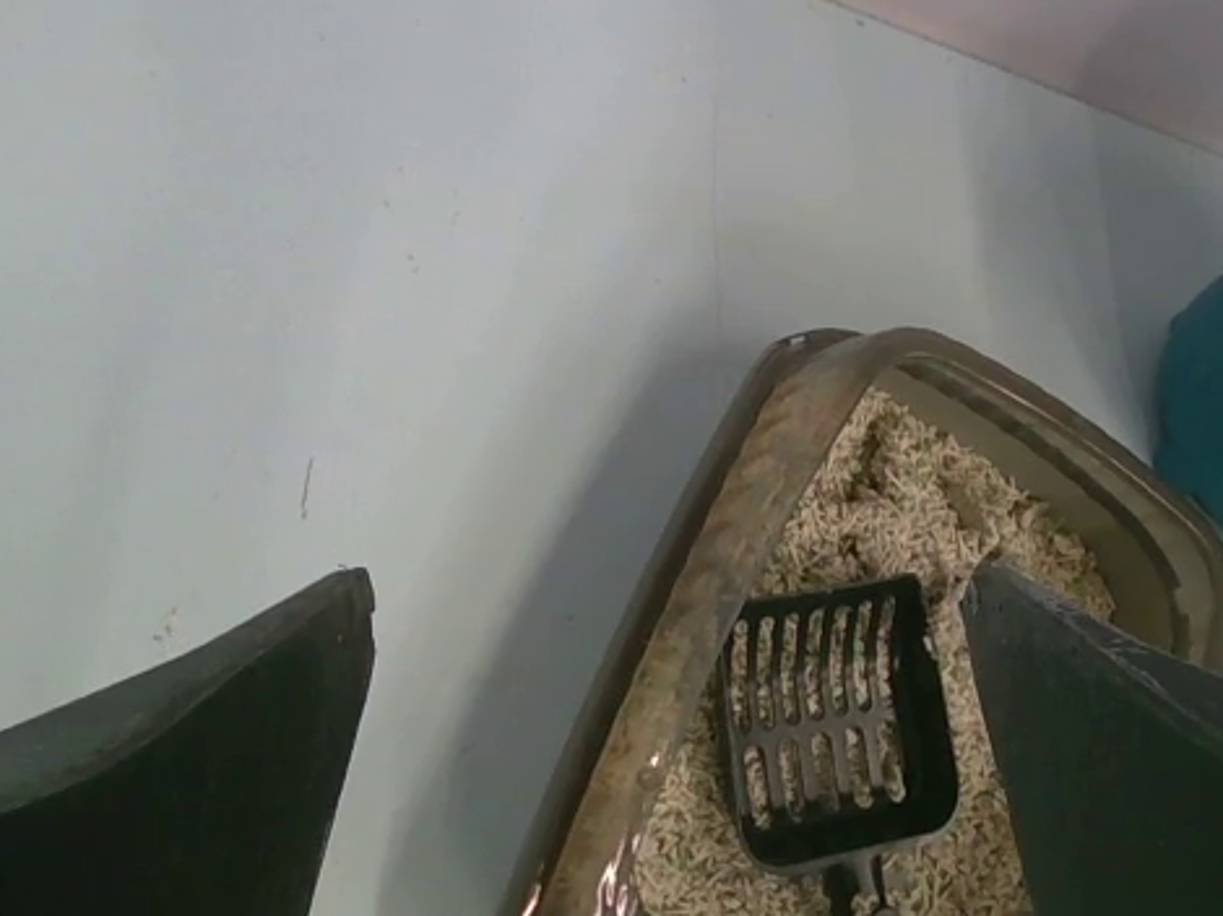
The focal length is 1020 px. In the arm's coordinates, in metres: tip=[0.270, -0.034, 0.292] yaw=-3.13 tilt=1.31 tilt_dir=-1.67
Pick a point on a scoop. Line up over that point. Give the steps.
Scoop: at (833, 698)
Spot straight below the gripper: (384, 762)
Error right in the image ≈ 0.192 m
Error up in the image ≈ 0.033 m
Image right, in the arm's axes = (cos(yaw), sin(yaw)) = (cos(-3.13), sin(-3.13)) = (-1.000, -0.012)
Image up, in the arm's axes = (-sin(yaw), cos(yaw)) = (0.012, -1.000)
Move = error right × image right + error up × image up = 0.192 × (-1.000, -0.012) + 0.033 × (0.012, -1.000) = (-0.192, -0.035) m
Target = tip + move = (0.270, -0.034) + (-0.192, -0.035) = (0.078, -0.069) m
Length of the move = √((-0.192)² + (-0.035)²) = 0.195 m
Lined up to begin with (within 0.02 m)? 0.195 ≥ 0.02, so no
